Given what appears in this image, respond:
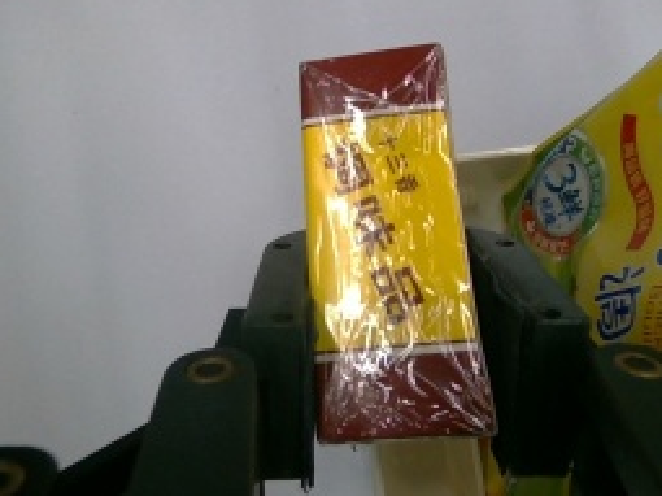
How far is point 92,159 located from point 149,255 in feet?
0.168

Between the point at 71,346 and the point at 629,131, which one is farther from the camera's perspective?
the point at 71,346

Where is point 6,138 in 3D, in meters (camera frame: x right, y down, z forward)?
(-0.146, -0.049, 0.255)

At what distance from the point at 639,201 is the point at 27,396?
244 mm

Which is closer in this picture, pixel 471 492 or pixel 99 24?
pixel 471 492

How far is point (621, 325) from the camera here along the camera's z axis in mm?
132

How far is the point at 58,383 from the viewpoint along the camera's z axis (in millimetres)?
245

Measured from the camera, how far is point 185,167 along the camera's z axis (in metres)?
0.260

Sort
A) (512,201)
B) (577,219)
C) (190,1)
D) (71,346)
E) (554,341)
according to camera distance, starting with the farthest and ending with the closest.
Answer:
1. (190,1)
2. (71,346)
3. (512,201)
4. (577,219)
5. (554,341)

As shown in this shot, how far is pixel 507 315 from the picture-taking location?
82mm

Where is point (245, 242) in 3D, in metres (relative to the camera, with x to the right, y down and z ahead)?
(-0.039, -0.002, 0.258)

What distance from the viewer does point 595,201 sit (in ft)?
0.543

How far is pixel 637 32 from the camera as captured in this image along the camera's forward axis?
11.28 inches

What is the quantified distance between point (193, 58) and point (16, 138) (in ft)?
0.287

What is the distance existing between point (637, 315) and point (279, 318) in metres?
0.089

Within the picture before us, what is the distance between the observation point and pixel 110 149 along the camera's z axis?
25.8 centimetres

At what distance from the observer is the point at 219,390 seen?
0.067 metres

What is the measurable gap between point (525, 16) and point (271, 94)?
136 mm

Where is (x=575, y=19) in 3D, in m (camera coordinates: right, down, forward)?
(0.125, -0.118, 0.285)

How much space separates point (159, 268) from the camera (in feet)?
0.833

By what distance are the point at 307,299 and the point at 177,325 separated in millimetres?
178

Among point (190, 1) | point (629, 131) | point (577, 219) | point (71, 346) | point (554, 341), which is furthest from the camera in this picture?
point (190, 1)
